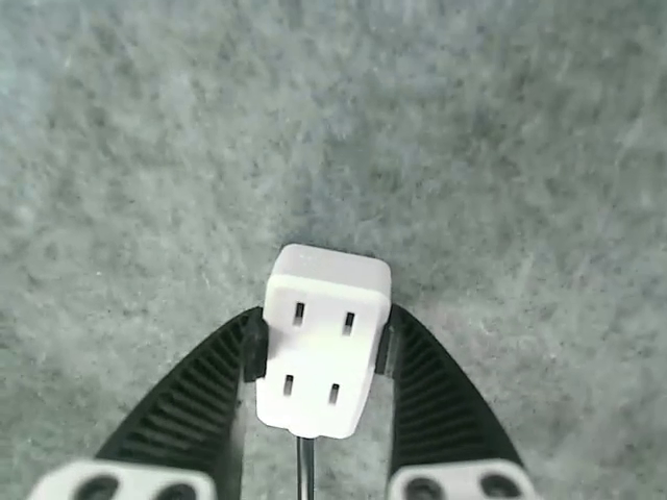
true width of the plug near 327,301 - 2.7 centimetres
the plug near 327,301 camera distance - 10.9 centimetres
